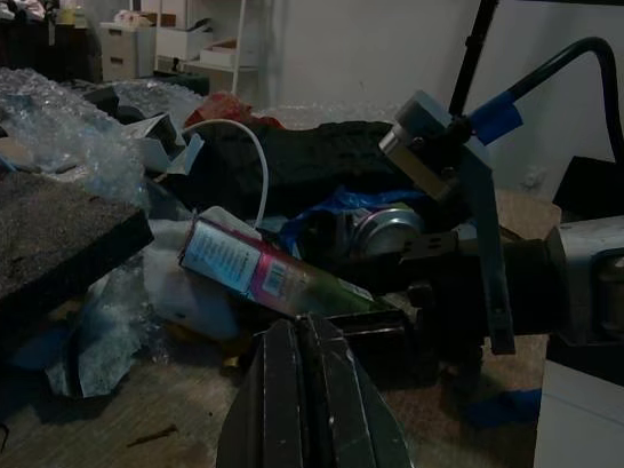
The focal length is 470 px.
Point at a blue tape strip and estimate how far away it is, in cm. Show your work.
Pixel: (495, 119)
Edges: (486, 102), (504, 134)
Span in pixels = √((504 - 486)² + (134 - 102)²) = 37 px
Physical span ≈ 1.6 cm
Distance = focal length · physical span / span in pixels = 470 · 1.6 / 37 = 20.3 cm
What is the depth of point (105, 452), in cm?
19.8
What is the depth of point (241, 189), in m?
0.325
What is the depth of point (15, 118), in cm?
31.2
